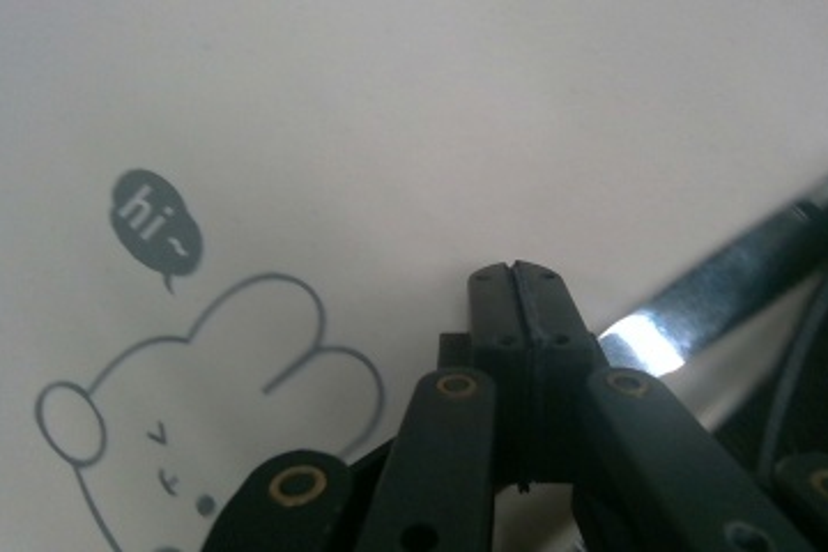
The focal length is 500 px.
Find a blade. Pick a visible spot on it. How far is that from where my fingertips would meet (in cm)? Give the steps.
Where the fingertips would meet: at (503, 304), depth ≈ 11.2 cm
Blade: at (760, 265), depth ≈ 11.2 cm
Ahead = object depth - fingertip depth = 11.2 - 11.2 = 0.0 cm
Right of the fingertips ≈ 5.8 cm
Down from the fingertips ≈ -0.9 cm
Straight-line distance = sqrt(ahead^2 + right^2 + down^2) = sqrt(0.0^2 + 5.8^2 + (-0.9)^2) = 5.9 cm
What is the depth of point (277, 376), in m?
0.12
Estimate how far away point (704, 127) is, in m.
0.12
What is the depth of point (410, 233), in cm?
12.0
